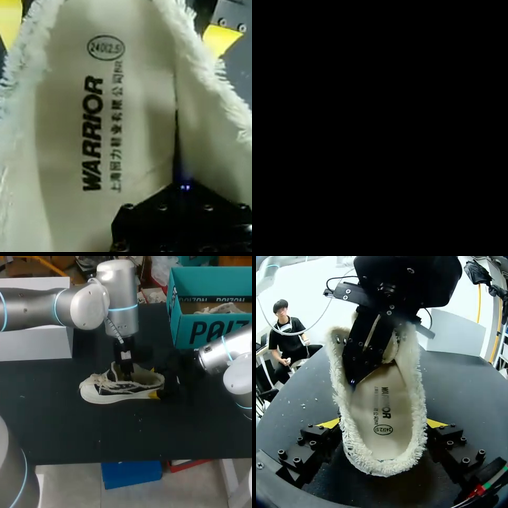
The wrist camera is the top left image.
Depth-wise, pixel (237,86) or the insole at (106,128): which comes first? The insole at (106,128)
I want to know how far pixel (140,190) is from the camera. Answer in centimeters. 10.6 centimetres
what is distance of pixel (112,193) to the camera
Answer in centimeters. 10.4 centimetres
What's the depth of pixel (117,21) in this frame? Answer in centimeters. 9.9 centimetres
